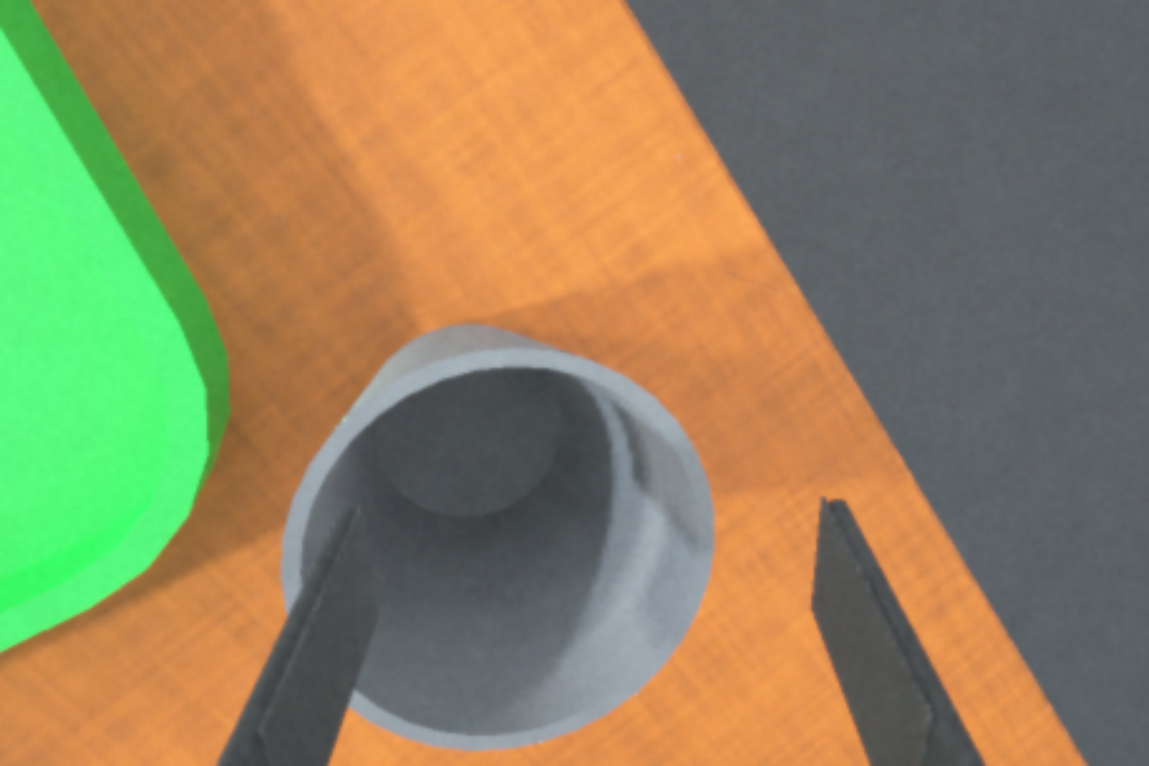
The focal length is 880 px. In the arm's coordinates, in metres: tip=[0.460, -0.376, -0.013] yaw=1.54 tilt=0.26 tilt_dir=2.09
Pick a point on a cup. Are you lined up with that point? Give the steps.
Cup: pixel (510, 537)
Spot straight below the gripper: (514, 404)
Offset right in the picture ≈ -0.005 m
Offset up in the picture ≈ -0.029 m
Picture right, in the arm's axes = (cos(yaw), sin(yaw)) = (cos(1.54), sin(1.54)) = (0.031, 1.000)
Picture up, in the arm's axes = (-sin(yaw), cos(yaw)) = (-1.000, 0.031)
Move = offset right × picture right + offset up × picture up = -0.005 × (0.031, 1.000) + (-0.029) × (-1.000, 0.031) = (0.029, -0.006) m
Target = tip + move = (0.460, -0.376) + (0.029, -0.006) = (0.489, -0.382) m
Distance to move = √(0.029² + (-0.006)²) = 0.030 m
Lined up (within 0.02 m)? 0.030 ≥ 0.02, so no
